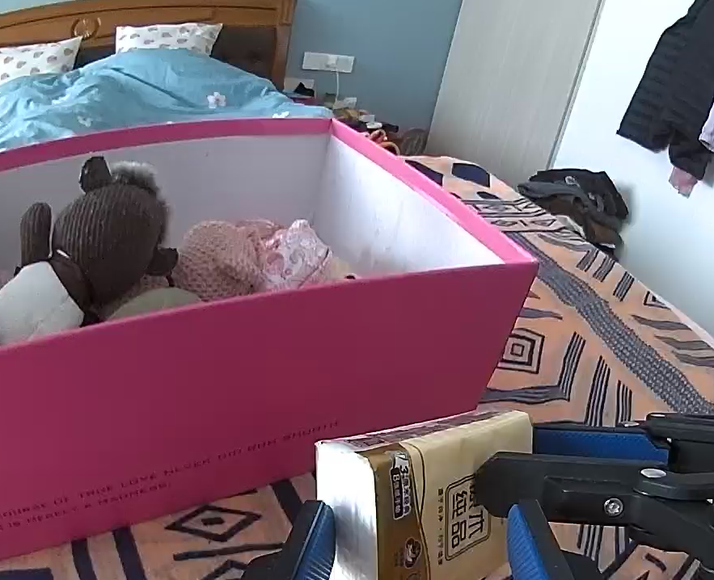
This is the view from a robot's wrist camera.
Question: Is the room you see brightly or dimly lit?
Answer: Brightly lit

Question: Between the surface at <179, 55> and the gold-wrapped tissue pack near <422, 529>, which is at greater depth? Answer in JSON.
Answer: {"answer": "surface at <179, 55>"}

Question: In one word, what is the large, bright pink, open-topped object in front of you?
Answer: Box

Question: Depth of the brown plush bear near <107, 238> from the viewer? Give it in centimeters. Answer in JSON.
Answer: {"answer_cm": 22.0}

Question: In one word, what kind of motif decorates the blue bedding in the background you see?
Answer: Flowers

